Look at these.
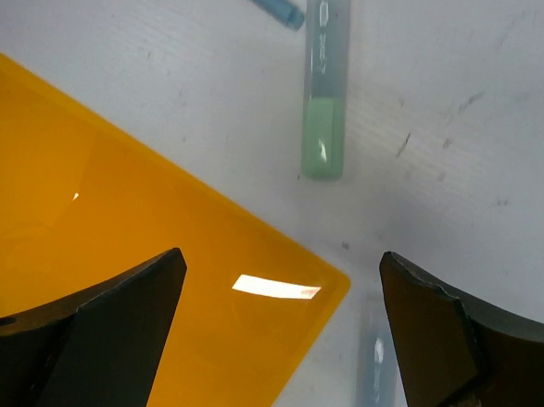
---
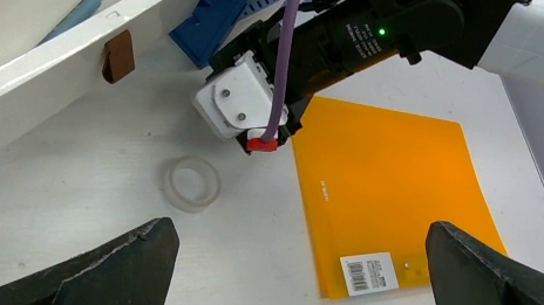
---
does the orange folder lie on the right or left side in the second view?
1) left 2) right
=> 2
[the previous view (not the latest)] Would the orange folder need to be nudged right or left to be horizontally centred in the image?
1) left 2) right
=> 2
